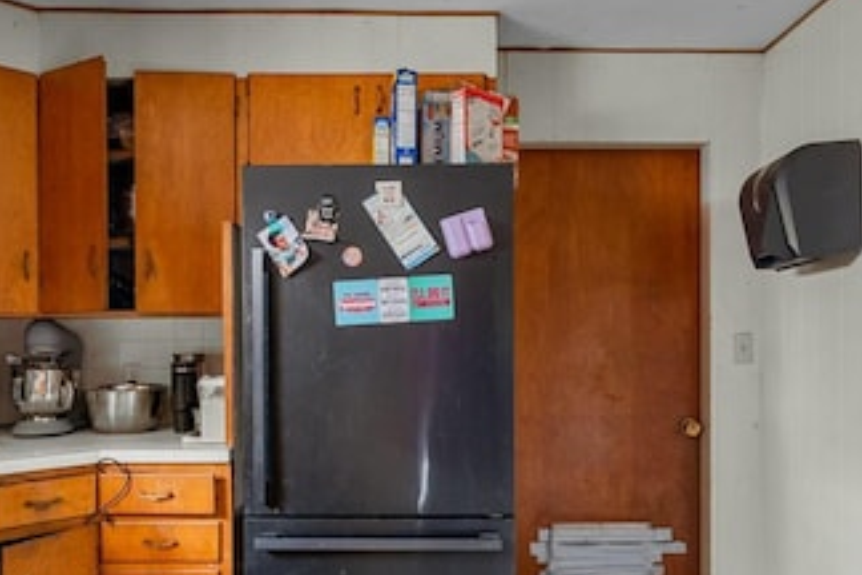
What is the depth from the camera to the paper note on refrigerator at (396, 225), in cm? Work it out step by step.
Opposite edges: (374, 183), (423, 264)
True size across the line of sight: about 26.7 cm
Apparent size = sqrt((423 - 374)^2 + (264 - 183)^2) = 95 px
Focal length: about 850 px
Depth = focal length * true size / apparent size = 850 * 26.7 / 95 = 238.9 cm
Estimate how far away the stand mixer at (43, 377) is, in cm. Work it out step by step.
Opposite edges: (44, 318), (50, 435)
True size across the line of sight: about 38.2 cm
Apparent size = sqrt((50 - 44)^2 + (435 - 318)^2) = 117 px
Depth = focal length * true size / apparent size = 850 * 38.2 / 117 = 277.5 cm
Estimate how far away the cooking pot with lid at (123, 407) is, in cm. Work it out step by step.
Opposite edges: (87, 407), (159, 407)
True size across the line of sight: about 24.2 cm
Apparent size = 159 - 87 = 72 px
Depth = focal length * true size / apparent size = 850 * 24.2 / 72 = 285.7 cm
